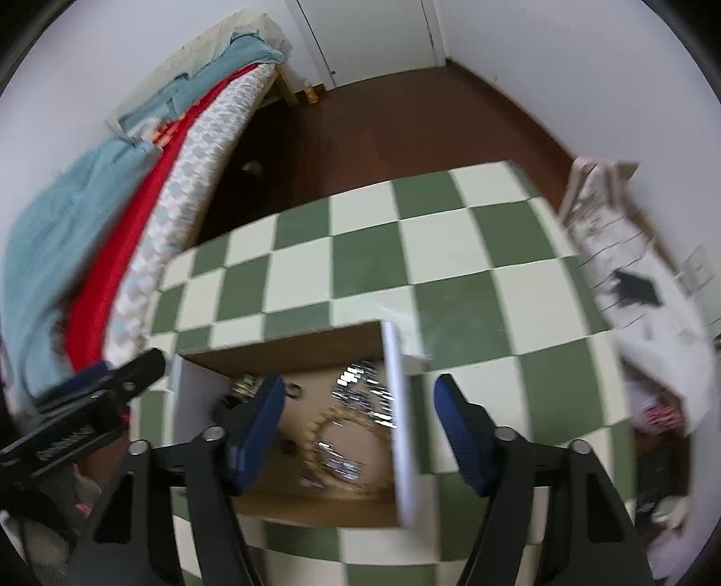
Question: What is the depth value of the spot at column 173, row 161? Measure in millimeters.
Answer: 558

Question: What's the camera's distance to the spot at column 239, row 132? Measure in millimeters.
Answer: 751

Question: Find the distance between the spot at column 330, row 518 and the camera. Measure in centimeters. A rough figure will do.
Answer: 13

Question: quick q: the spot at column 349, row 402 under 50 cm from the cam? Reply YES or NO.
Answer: YES

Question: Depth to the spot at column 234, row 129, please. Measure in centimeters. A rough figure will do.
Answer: 72

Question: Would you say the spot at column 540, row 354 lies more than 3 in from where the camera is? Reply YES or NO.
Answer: YES

